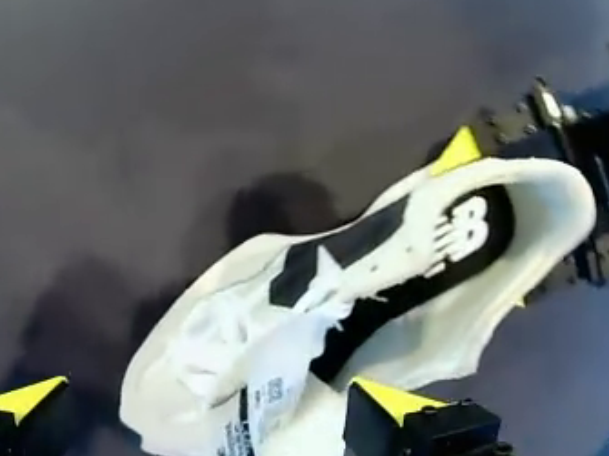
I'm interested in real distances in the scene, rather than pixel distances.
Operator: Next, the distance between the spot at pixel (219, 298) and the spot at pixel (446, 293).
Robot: approx 138 mm
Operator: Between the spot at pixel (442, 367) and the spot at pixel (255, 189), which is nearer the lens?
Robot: That's the spot at pixel (442, 367).
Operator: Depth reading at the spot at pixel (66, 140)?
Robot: Estimated at 229 mm.
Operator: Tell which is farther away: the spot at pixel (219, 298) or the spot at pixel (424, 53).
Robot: The spot at pixel (424, 53) is more distant.
